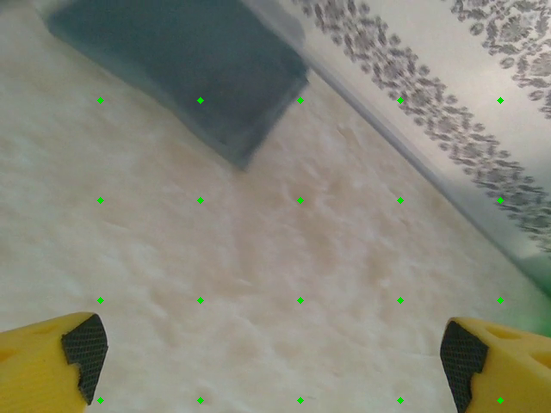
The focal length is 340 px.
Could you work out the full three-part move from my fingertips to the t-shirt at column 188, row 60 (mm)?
left: 97, up: 56, forward: 354

